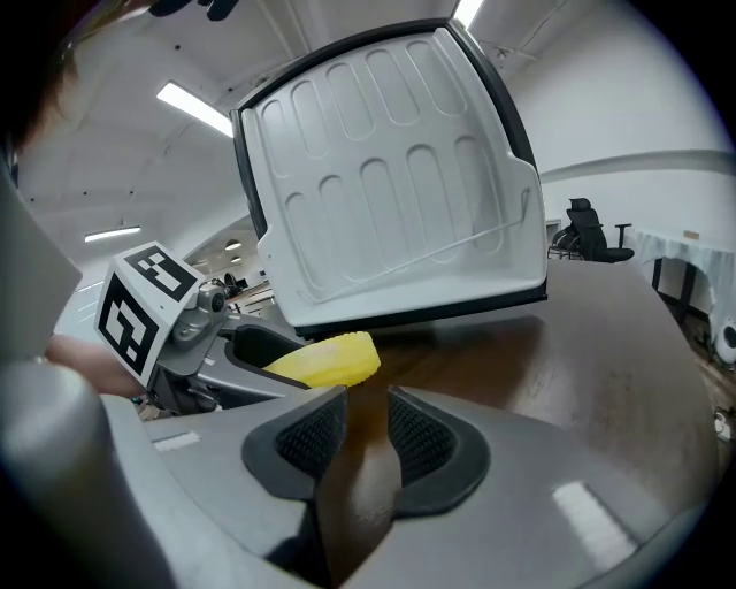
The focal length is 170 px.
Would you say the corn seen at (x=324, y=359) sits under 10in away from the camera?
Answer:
Yes.
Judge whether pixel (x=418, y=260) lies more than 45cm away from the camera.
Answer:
No.
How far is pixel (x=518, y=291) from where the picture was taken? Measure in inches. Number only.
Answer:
6.7
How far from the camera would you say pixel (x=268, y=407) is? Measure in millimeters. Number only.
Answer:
61
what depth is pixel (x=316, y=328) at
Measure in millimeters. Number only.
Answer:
265
